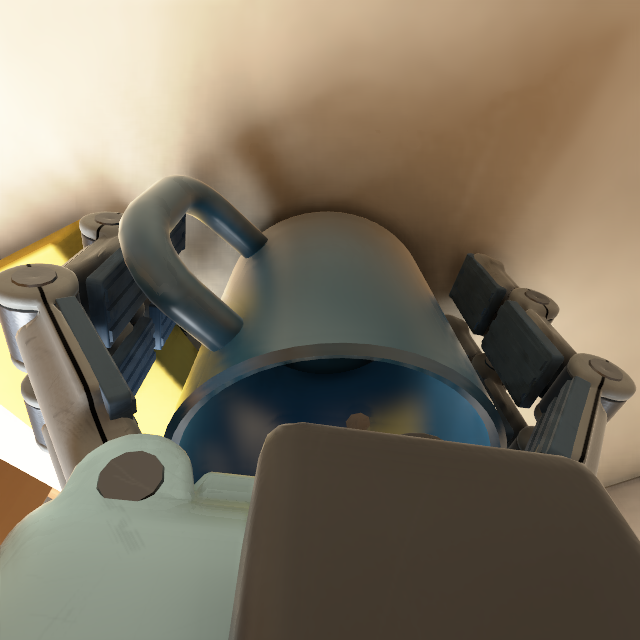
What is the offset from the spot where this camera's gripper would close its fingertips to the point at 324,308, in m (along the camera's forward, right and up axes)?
(-0.058, 0.001, -0.008)

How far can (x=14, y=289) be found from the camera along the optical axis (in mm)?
76

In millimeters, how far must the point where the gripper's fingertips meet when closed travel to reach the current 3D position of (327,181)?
42

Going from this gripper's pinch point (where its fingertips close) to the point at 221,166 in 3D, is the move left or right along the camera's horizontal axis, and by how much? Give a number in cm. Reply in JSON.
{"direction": "left", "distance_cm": 3.7}

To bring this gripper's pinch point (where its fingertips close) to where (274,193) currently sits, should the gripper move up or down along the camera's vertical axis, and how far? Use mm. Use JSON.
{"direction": "up", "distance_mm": 38}

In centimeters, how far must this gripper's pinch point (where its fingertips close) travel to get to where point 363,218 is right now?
3.3

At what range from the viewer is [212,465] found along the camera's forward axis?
0.411 ft

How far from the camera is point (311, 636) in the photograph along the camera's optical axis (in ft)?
0.07

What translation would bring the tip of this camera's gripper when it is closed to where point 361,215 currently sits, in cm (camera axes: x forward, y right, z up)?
(0.8, 1.6, 3.1)

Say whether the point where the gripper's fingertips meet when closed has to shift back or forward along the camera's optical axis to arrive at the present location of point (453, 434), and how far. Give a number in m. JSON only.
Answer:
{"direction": "back", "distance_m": 0.022}

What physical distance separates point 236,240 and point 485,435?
9.7cm

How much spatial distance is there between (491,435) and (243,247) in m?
0.10

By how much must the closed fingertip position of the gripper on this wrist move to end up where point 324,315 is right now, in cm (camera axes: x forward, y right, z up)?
(-6.0, 0.1, -1.0)

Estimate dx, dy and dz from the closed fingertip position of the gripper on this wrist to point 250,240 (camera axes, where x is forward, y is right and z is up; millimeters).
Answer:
(-13, -24, 17)

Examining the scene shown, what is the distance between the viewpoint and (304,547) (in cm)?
2.5

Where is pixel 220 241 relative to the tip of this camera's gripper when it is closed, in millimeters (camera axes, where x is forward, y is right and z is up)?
(14, -41, 22)

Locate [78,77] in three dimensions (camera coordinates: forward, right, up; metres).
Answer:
(0.130, -0.080, 0.080)

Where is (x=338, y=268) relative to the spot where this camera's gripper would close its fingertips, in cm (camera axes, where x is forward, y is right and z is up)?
(-4.0, 0.5, 0.4)

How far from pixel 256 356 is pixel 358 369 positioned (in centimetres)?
11.8

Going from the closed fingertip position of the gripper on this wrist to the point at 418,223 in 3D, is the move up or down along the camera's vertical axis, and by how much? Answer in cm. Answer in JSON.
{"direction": "up", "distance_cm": 2.9}
